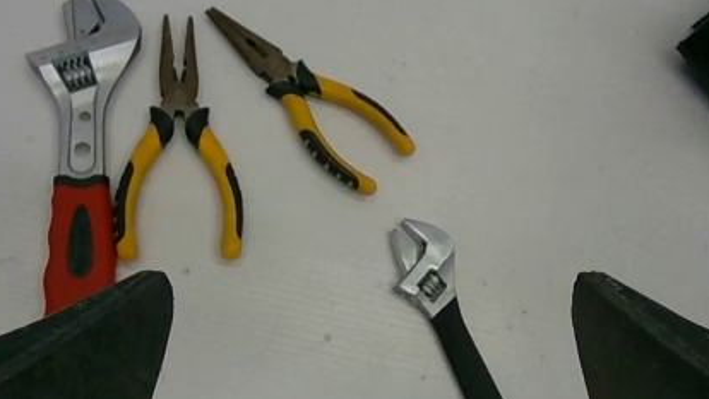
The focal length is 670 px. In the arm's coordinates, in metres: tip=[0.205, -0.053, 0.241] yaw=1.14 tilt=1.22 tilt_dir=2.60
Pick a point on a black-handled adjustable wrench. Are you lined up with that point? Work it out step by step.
Black-handled adjustable wrench: pixel (463, 358)
Going straight down, the gripper lands at: (265, 378)
Error right in the image ≈ 0.120 m
Error up in the image ≈ 0.013 m
Image right, in the arm's axes = (cos(yaw), sin(yaw)) = (cos(1.14), sin(1.14)) = (0.418, 0.909)
Image up, in the arm's axes = (-sin(yaw), cos(yaw)) = (-0.909, 0.418)
Move = error right * image right + error up * image up = 0.120 * (0.418, 0.909) + 0.013 * (-0.909, 0.418) = (0.038, 0.115) m
Target = tip + move = (0.205, -0.053) + (0.038, 0.115) = (0.243, 0.062) m
Length of the move = sqrt(0.038^2 + 0.115^2) = 0.121 m
Lined up (within 0.02 m)? 0.121 >= 0.02, so no
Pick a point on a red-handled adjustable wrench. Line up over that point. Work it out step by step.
Red-handled adjustable wrench: pixel (76, 161)
Going straight down, the gripper lands at: (265, 378)
Error right in the image ≈ -0.115 m
Error up in the image ≈ 0.118 m
Image right, in the arm's axes = (cos(yaw), sin(yaw)) = (cos(1.14), sin(1.14)) = (0.418, 0.909)
Image up, in the arm's axes = (-sin(yaw), cos(yaw)) = (-0.909, 0.418)
Move = error right * image right + error up * image up = -0.115 * (0.418, 0.909) + 0.118 * (-0.909, 0.418) = (-0.155, -0.055) m
Target = tip + move = (0.205, -0.053) + (-0.155, -0.055) = (0.050, -0.108) m
Length of the move = sqrt((-0.155)^2 + (-0.055)^2) = 0.164 m
Lined up before the move (within 0.02 m)? 0.164 >= 0.02, so no
